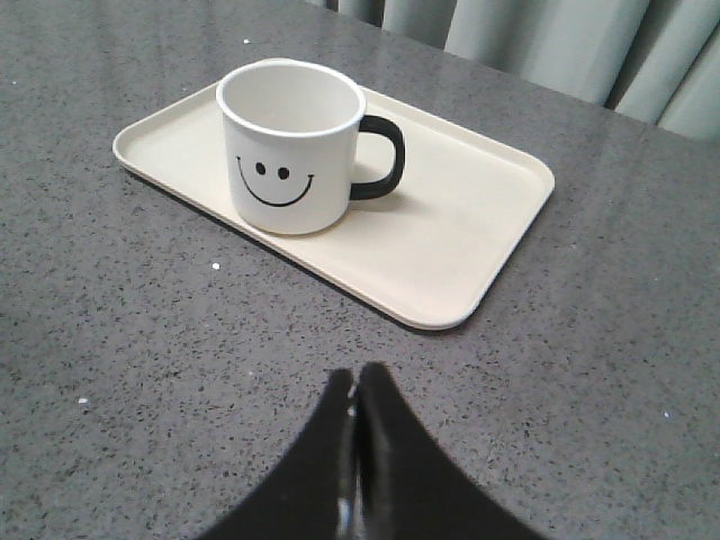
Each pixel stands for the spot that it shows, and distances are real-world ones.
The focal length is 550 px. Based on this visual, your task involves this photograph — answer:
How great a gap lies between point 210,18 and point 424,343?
0.48 meters

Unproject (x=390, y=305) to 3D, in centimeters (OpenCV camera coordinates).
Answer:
(2.2, 3.1, 35.2)

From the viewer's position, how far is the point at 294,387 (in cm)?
30.7

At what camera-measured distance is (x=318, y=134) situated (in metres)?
0.32

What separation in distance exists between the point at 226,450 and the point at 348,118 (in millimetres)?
223

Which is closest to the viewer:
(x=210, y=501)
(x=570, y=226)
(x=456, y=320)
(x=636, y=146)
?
(x=210, y=501)

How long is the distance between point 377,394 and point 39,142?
438 millimetres

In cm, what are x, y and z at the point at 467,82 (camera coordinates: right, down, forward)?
(11.6, -18.2, 58.2)

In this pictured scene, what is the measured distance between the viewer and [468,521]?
2.47 inches

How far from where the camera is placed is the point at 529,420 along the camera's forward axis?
307 mm

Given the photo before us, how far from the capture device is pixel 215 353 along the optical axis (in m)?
0.32

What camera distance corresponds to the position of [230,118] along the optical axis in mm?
329

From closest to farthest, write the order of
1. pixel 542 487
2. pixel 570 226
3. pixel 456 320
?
1. pixel 542 487
2. pixel 456 320
3. pixel 570 226

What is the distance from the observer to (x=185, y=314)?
0.33m

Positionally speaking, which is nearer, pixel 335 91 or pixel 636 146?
pixel 335 91

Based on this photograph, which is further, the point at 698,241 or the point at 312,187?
the point at 698,241

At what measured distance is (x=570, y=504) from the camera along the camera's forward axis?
0.28m

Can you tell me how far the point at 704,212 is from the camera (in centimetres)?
46.2

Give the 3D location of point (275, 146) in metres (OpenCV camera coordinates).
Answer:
(-0.048, -0.065, 0.327)

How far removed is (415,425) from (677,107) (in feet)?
1.88

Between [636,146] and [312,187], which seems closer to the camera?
[312,187]

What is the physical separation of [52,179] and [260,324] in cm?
20.5

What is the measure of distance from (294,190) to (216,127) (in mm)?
162
